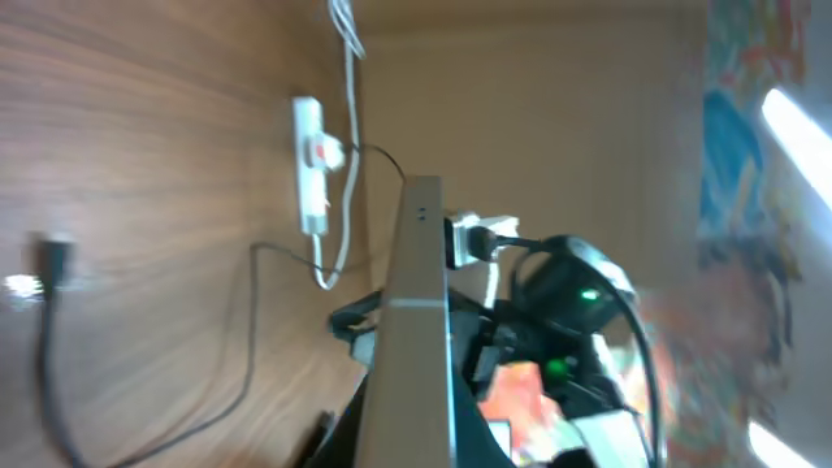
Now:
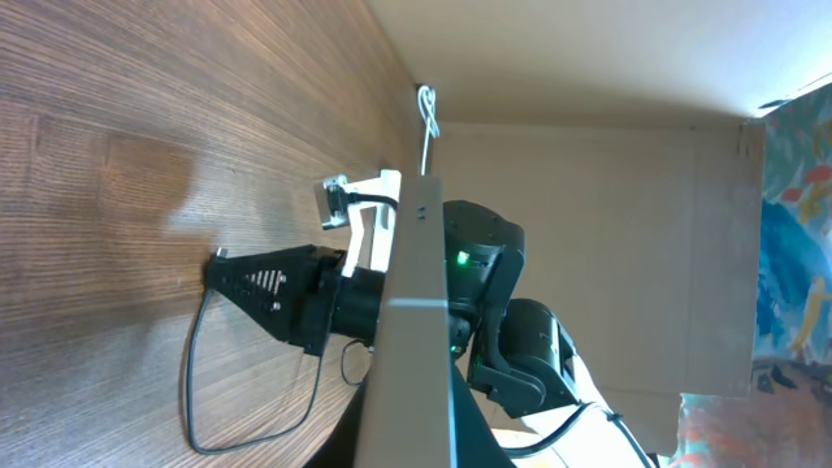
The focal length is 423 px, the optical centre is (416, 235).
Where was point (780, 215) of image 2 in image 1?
[717, 101]
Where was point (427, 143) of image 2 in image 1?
[350, 62]
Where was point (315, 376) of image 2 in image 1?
[247, 347]
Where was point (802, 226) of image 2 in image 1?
[737, 110]
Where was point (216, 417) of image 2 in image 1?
[116, 433]
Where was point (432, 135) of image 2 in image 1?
[356, 54]
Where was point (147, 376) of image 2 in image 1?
out of view
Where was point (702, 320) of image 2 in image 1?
[650, 217]
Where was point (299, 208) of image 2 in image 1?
[183, 163]
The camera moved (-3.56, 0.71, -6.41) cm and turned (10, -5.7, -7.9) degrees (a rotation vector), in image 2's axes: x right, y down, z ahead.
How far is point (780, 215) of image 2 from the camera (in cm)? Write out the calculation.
Same point in image 1: (717, 101)
Lens distortion: small
With the camera's turn undone = (717, 101) rotated by (-10, 5.7, 7.9) degrees = (786, 218)
Shift in x = 786 - 780 = 6 px, too small to triangulate
Depth by eye ~ 220.9 cm
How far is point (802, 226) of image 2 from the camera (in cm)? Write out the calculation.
Same point in image 1: (737, 110)
Lens distortion: small
With the camera's turn undone = (737, 110) rotated by (-10, 5.7, 7.9) degrees = (809, 230)
Shift in x = 809 - 802 = 7 px, too small to triangulate
Depth by eye ~ 219.0 cm
